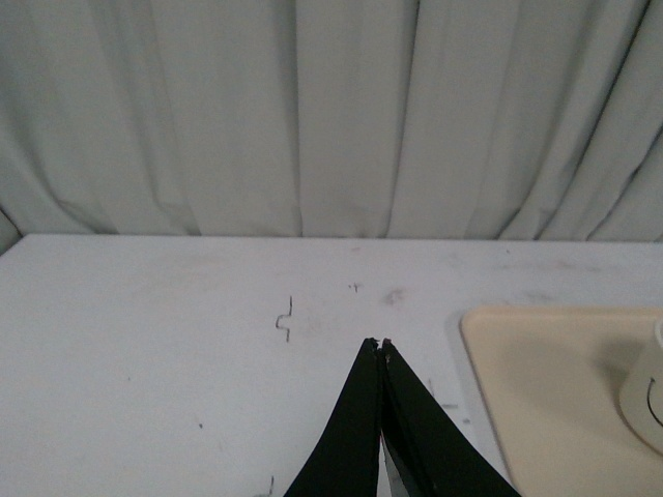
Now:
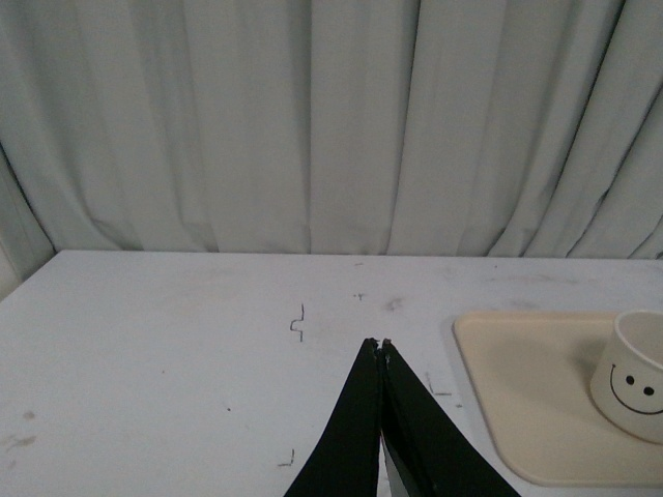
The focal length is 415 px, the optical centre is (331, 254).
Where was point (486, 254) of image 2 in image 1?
[497, 236]
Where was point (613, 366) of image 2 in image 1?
[652, 380]
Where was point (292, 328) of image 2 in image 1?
[278, 326]
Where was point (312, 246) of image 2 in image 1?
[303, 229]
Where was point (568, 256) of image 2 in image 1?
[589, 239]
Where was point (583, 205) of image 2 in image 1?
[611, 183]
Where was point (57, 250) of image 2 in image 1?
[22, 233]
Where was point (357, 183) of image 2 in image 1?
[353, 159]
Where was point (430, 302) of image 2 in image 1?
[434, 294]
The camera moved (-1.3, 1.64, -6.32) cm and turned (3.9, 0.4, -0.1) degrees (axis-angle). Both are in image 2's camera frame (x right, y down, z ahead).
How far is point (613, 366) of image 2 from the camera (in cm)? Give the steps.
Match in image 1: (652, 380)
Lens distortion: small
With the camera's turn undone = (652, 380) rotated by (-3.9, -0.4, 0.1) degrees = (655, 411)
Disparity in y = 411 - 366 = 45 px
Pixels from centre = 411 - 254 = 157 px
Depth = (focal length · move down - pixels from centre · move ahead) / disparity = (415 · 1.64 - 157 · (-6.32)) / 45 = (680.6 - (-992.24)) / 45 = 1672.84 / 45 = 37.2 cm
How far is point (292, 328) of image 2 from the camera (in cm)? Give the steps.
Match in image 1: (278, 326)
Lens distortion: small
With the camera's turn undone = (278, 326) rotated by (-3.9, -0.4, 0.1) degrees = (274, 355)
Disparity in y = 355 - 328 = 27 px
Pixels from centre = 355 - 254 = 101 px
Depth = (focal length · move down - pixels from centre · move ahead) / disparity = (415 · 1.64 - 101 · (-6.32)) / 27 = (680.6 - (-638.32)) / 27 = 1318.92 / 27 = 48.8 cm
